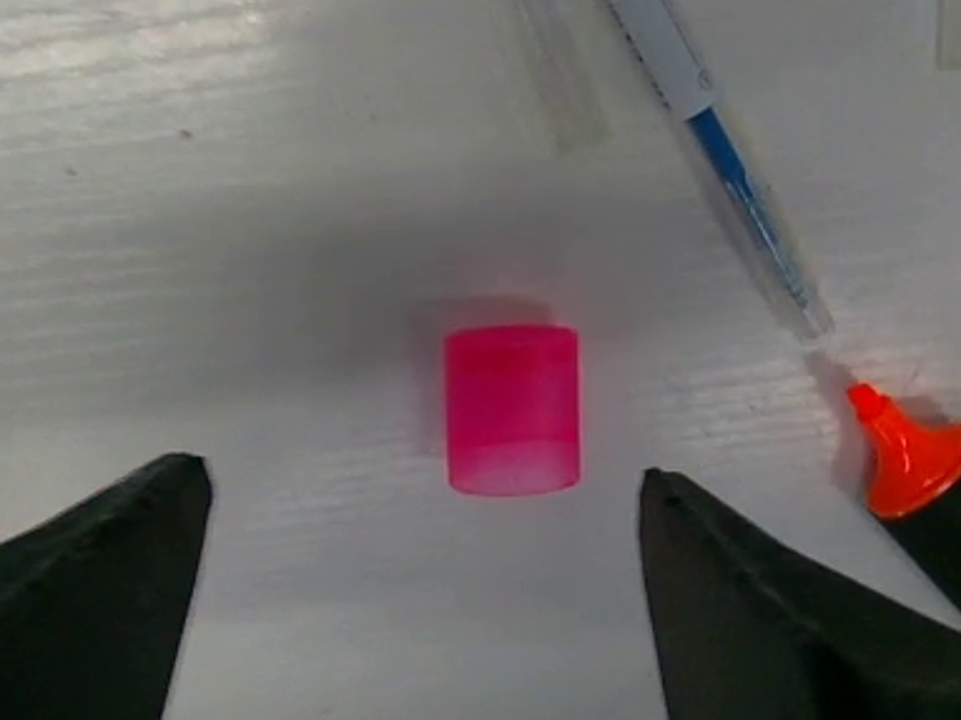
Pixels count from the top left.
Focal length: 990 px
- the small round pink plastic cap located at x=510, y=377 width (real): 2.6 centimeters
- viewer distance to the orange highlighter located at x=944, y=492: 20.0 centimeters
